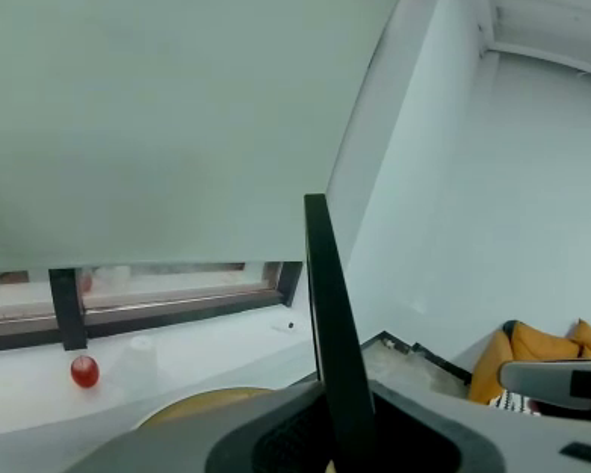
Give the depth of the spot at pixel x=463, y=144 relative to the camera. A rough figure will do. -> Approx. 140 centimetres
how far the spot at pixel x=452, y=336 from the spot at pixel x=399, y=349
A rough figure will do. -> Approx. 45 centimetres
Of the spot at pixel x=179, y=221 and the spot at pixel x=399, y=349, which one is farther from the camera? -> The spot at pixel x=399, y=349
Which one is more distant from the lens: the spot at pixel x=306, y=135 or the spot at pixel x=213, y=82? -> The spot at pixel x=306, y=135
Please identify which of the spot at pixel x=452, y=336 and the spot at pixel x=176, y=228 is nearest the camera. -> The spot at pixel x=176, y=228
How far do you reckon the spot at pixel x=213, y=82 is from the spot at pixel x=463, y=144? A rough figure will do. -> Approx. 170 centimetres
